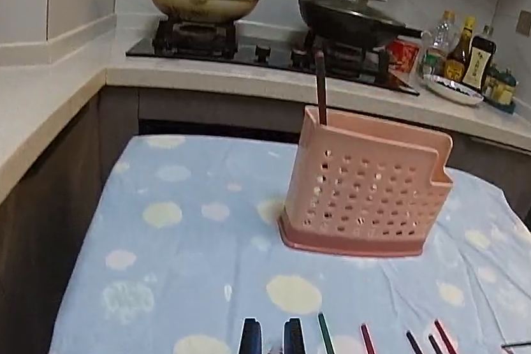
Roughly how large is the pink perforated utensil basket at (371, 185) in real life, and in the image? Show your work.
True size ~ 16.1 cm
Edge pixels: (354, 255), (383, 120)
Size in pixels = sqrt((383 - 354)**2 + (255 - 120)**2) = 138 px
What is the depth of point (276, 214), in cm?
48.7
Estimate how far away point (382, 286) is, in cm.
41.3
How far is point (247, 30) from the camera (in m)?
1.25
